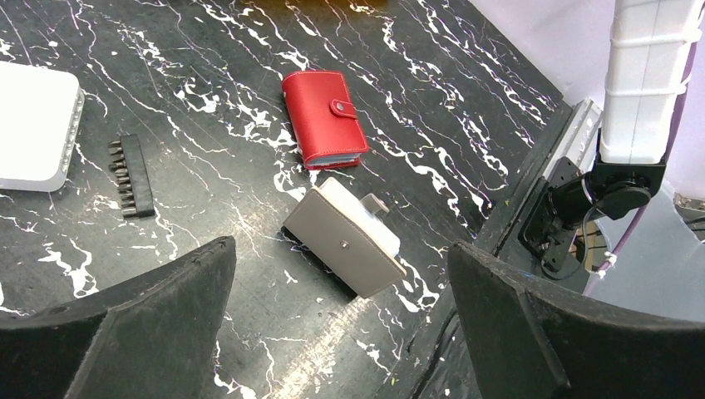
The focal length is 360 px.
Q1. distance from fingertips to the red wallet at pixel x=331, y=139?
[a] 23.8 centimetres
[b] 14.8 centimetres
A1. a

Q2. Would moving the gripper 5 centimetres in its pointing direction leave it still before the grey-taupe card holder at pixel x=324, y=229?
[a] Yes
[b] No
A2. a

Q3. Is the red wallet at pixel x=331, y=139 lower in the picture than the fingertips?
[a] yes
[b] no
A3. b

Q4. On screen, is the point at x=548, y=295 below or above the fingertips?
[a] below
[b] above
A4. a

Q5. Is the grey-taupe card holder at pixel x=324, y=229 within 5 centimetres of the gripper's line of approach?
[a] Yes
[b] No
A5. b

